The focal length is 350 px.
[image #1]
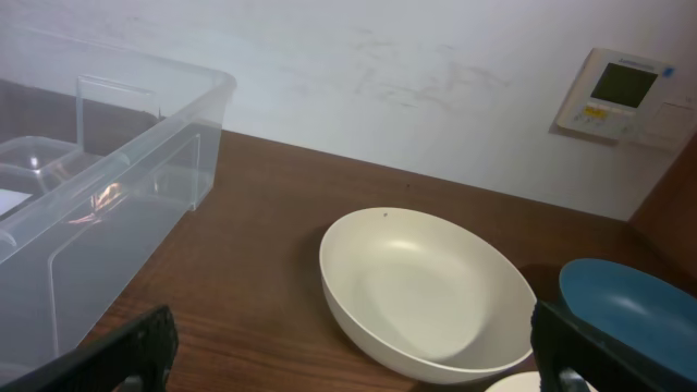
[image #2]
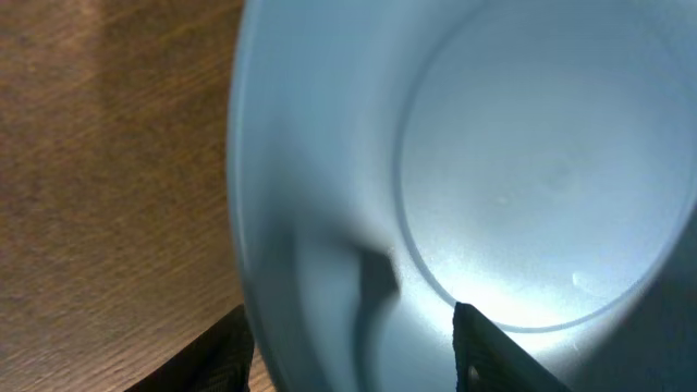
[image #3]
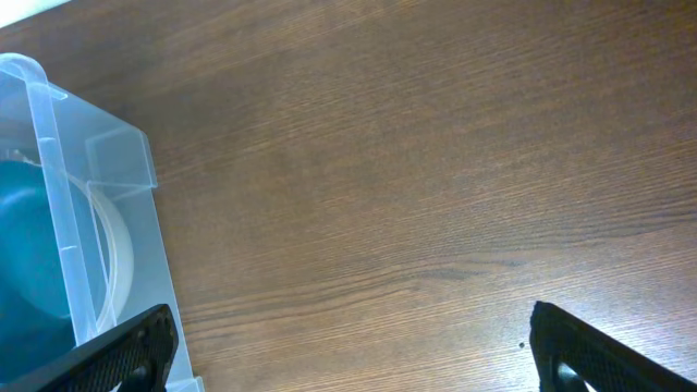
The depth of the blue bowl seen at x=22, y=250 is 37 cm.
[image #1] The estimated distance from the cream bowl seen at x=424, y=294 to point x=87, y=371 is 33 cm.
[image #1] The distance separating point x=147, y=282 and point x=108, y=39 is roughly 45 cm.
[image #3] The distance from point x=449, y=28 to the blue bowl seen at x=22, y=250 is 50 cm.
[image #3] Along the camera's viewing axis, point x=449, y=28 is 35 cm out.
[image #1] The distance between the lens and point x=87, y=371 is 7 cm.
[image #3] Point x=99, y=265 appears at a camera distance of 27 cm.
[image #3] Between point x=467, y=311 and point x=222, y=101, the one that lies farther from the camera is point x=222, y=101.
